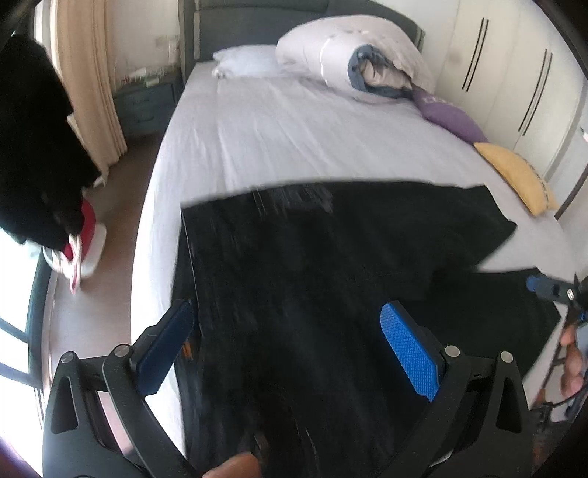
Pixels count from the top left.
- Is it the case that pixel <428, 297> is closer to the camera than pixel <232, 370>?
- No
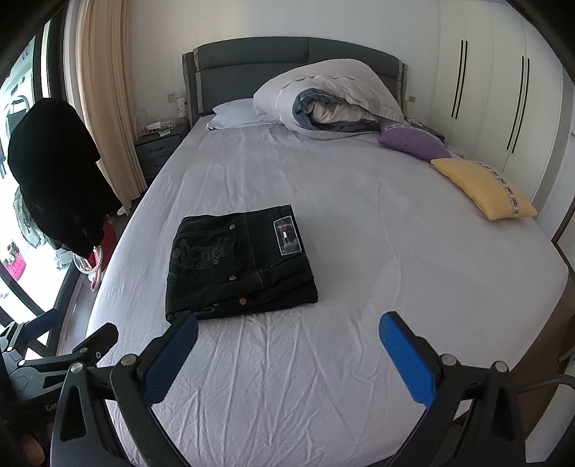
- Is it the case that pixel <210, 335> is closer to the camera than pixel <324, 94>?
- Yes
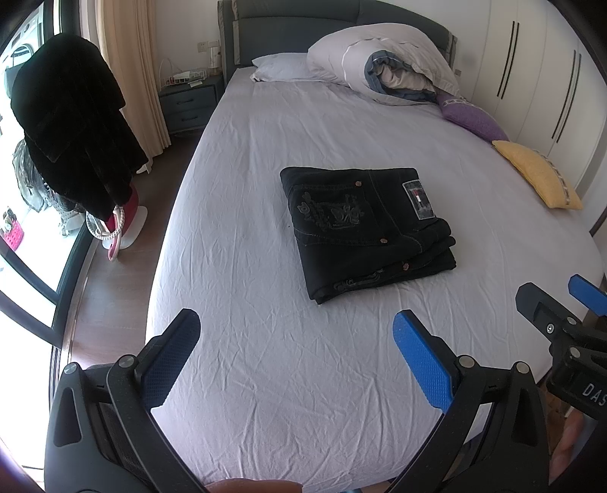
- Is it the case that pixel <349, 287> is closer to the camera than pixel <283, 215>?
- Yes
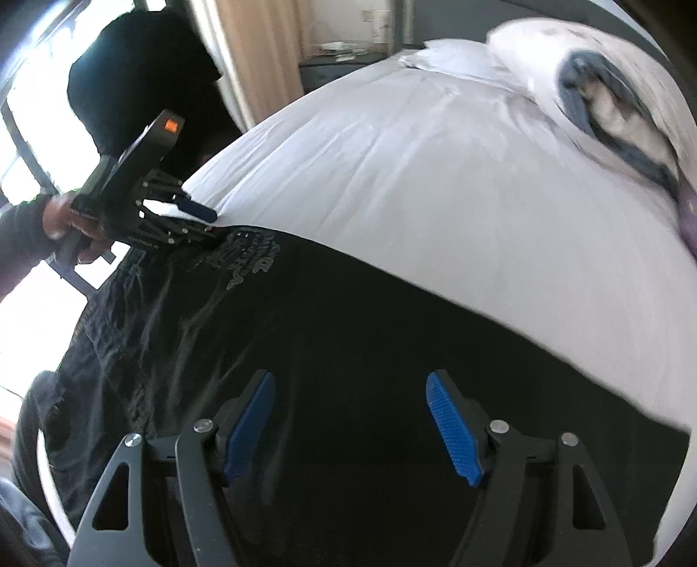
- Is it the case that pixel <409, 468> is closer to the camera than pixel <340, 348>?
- Yes
